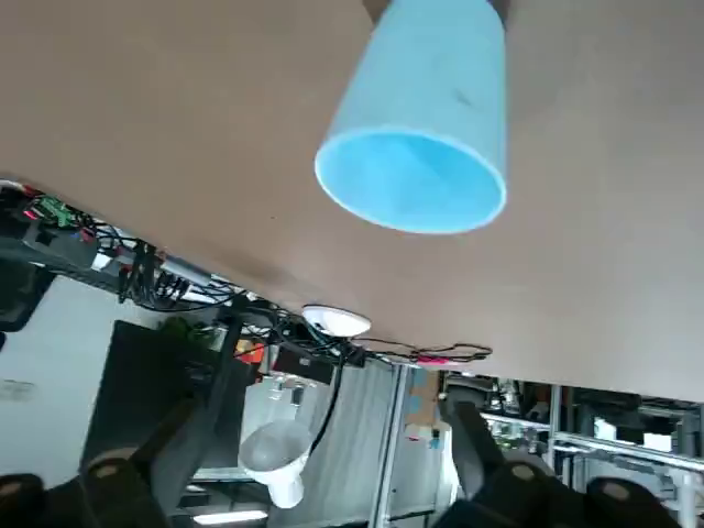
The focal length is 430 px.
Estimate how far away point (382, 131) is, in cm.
14.0
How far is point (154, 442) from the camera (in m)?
0.112
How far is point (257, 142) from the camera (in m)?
0.319
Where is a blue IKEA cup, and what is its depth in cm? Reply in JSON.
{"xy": [411, 154], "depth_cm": 19.8}
